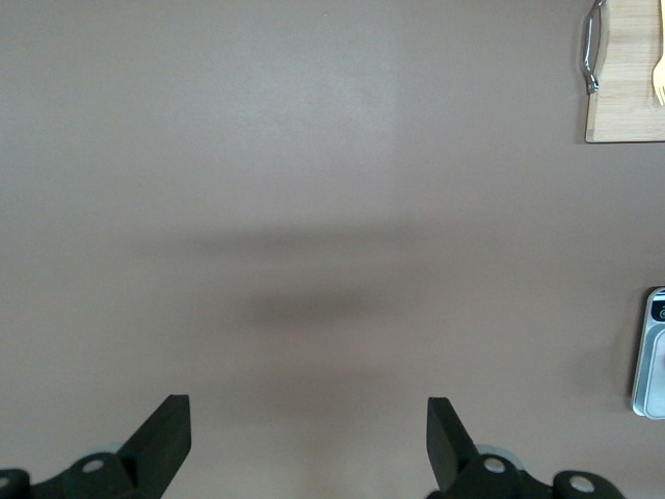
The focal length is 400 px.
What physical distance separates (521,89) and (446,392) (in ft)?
1.382

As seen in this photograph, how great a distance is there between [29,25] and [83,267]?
279 millimetres

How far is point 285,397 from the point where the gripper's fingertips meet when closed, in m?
0.434

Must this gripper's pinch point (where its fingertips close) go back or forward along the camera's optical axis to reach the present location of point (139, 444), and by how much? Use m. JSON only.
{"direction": "back", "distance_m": 0.049}

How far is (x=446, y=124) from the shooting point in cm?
50.0

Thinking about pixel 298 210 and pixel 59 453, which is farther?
pixel 59 453

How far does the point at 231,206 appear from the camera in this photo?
50.4cm

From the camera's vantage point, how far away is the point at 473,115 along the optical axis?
1.639 ft

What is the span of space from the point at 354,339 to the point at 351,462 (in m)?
0.200

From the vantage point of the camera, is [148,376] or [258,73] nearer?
[258,73]

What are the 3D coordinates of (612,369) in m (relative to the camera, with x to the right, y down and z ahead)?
(0.415, 0.173, 0.598)

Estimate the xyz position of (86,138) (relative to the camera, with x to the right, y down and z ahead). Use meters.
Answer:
(-0.296, -0.137, 0.474)

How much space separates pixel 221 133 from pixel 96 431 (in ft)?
1.479

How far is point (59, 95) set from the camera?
46.2 centimetres

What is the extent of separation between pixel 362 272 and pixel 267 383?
20.5 centimetres

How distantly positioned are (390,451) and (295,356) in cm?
21.3

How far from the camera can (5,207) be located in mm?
486

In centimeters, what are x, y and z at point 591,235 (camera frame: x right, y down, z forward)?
(35.0, -2.5, 54.7)

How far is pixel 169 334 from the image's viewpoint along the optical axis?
537 millimetres

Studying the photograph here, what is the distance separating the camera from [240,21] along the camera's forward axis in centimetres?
45.7

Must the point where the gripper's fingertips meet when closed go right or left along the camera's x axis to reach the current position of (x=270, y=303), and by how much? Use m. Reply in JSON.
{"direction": "left", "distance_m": 0.076}

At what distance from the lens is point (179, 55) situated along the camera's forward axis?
18.15 inches

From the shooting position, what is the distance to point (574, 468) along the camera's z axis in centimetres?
63.4

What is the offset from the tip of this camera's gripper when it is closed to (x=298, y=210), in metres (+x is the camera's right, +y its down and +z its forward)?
(-0.037, -0.117, 0.347)
